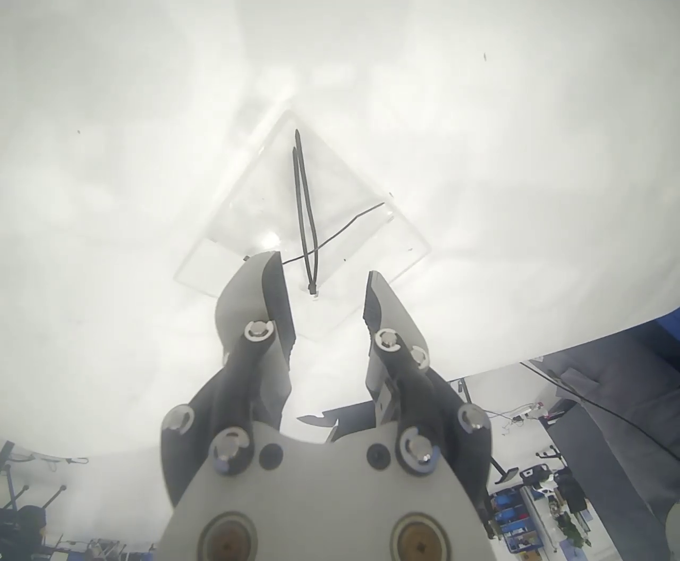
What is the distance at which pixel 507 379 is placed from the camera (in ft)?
5.758

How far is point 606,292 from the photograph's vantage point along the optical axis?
0.255 m

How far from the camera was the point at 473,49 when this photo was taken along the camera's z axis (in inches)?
4.31

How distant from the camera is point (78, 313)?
6.89 inches

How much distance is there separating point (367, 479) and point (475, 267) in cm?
19.1

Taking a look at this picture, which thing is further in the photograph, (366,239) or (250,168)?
(366,239)

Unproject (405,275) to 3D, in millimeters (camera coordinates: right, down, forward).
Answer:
(58, -4, 196)

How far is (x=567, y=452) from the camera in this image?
2388mm

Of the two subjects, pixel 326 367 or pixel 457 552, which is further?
pixel 326 367

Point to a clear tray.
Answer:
(348,173)

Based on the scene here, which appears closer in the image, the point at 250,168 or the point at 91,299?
the point at 250,168

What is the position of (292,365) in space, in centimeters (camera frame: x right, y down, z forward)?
(-3.8, 8.5, 25.4)

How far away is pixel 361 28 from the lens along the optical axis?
0.101 metres

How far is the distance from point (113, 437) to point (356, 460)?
409mm

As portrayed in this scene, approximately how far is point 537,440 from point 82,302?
437.1 centimetres

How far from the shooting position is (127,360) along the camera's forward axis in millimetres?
214

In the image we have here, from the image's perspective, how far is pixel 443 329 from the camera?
0.821 feet

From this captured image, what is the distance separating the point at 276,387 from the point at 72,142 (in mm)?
148

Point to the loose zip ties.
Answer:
(307, 249)
